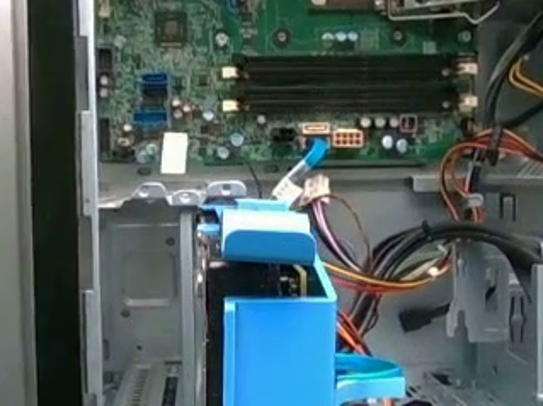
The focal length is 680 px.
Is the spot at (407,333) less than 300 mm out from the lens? no
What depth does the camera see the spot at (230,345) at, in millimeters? 121
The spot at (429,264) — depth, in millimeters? 425
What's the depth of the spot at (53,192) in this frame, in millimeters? 271
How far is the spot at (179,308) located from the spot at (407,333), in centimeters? 15.5
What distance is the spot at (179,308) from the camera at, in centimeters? 44.8
